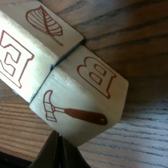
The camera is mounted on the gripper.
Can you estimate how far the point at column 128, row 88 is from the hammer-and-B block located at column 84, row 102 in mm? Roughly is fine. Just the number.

34

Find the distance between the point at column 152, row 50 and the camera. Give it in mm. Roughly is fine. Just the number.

70

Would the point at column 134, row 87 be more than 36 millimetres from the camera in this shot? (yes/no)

yes

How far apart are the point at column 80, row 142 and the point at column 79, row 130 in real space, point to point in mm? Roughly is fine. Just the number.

8

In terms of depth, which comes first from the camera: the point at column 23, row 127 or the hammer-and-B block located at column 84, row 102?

hammer-and-B block located at column 84, row 102

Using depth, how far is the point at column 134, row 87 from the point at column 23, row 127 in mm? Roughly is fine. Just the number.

106

